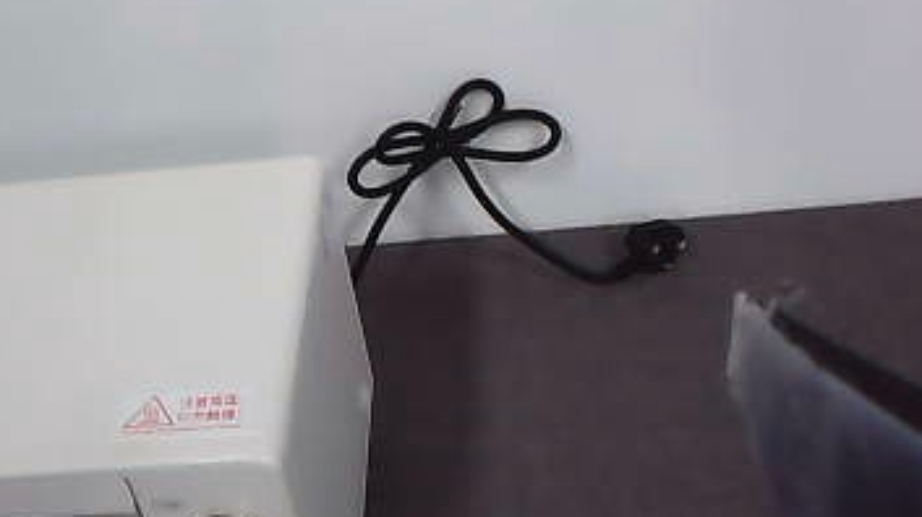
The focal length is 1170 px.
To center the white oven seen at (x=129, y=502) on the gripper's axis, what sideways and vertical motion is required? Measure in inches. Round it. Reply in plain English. Shift 3 inches left and 10 inches down.
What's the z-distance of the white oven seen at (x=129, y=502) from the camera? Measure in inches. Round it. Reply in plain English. Around 19 inches.
